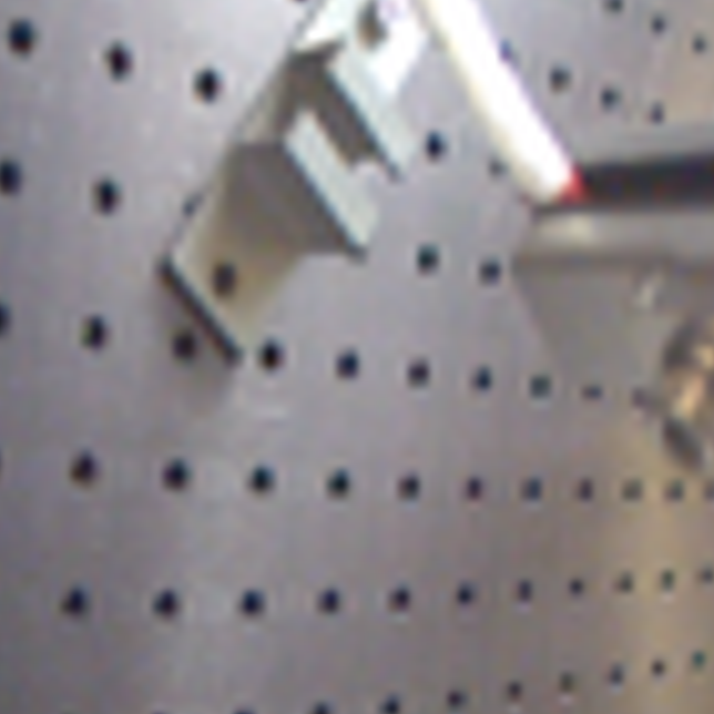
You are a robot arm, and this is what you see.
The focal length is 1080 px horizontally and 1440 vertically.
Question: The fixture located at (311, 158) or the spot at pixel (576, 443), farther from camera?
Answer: spot at pixel (576, 443)

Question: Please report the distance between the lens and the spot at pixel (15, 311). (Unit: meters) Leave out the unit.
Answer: 0.235

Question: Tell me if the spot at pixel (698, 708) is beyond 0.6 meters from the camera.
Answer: nope

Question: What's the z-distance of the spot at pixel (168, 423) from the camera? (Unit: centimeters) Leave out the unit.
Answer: 25.9

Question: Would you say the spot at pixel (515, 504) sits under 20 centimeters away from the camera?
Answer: nope

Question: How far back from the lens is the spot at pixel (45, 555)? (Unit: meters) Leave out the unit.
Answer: 0.242

